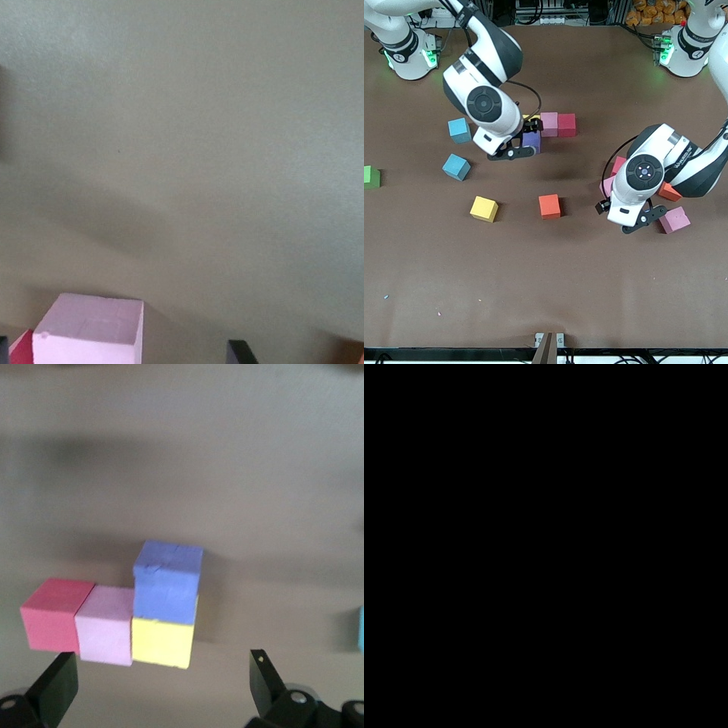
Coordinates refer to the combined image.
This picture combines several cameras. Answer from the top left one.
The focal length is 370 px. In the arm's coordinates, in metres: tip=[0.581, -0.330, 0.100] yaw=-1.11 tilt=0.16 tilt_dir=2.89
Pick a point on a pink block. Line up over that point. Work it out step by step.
Pink block: at (89, 359)
Where the gripper would land: (142, 274)
Gap right in the picture ≈ -0.027 m
Gap up in the picture ≈ -0.035 m
Picture right, in the arm's axes = (cos(yaw), sin(yaw)) = (cos(-1.11), sin(-1.11)) = (0.445, -0.896)
Picture up, in the arm's axes = (-sin(yaw), cos(yaw)) = (0.896, 0.445)
Move = gap right × picture right + gap up × picture up = -0.027 × (0.445, -0.896) + (-0.035) × (0.896, 0.445) = (-0.043, 0.009) m
New position = tip + move = (0.581, -0.330) + (-0.043, 0.009) = (0.538, -0.321) m
Length of the move = √((-0.043)² + 0.009²) = 0.044 m
Already lined up (within 0.02 m)? 0.044 ≥ 0.02, so no
